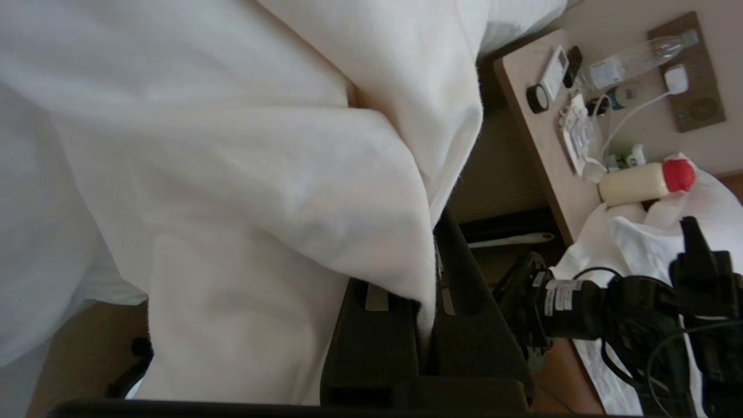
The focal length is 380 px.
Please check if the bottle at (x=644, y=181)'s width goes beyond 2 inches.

Yes

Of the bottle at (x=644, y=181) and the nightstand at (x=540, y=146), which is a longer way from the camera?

The more distant is the bottle.

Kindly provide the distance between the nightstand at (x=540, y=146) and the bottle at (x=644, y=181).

My estimate is 11.8 inches.

